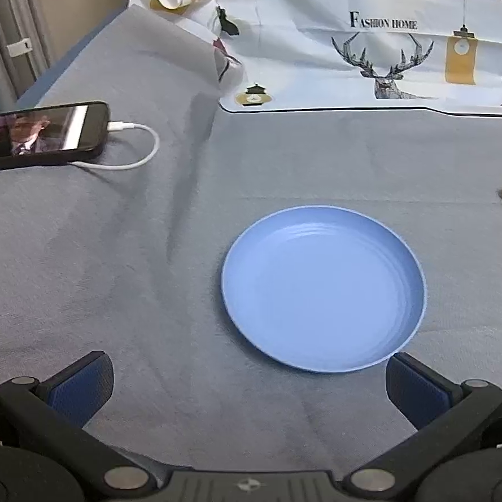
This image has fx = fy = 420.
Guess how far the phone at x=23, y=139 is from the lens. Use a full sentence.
Along the camera's viewing axis, the phone at x=23, y=139 is 317 mm out.
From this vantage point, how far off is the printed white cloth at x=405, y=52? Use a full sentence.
The printed white cloth at x=405, y=52 is at a depth of 669 mm.
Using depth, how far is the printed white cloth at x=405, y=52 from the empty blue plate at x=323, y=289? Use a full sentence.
The distance separating the printed white cloth at x=405, y=52 and the empty blue plate at x=323, y=289 is roughly 520 mm.
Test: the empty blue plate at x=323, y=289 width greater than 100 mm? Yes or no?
yes
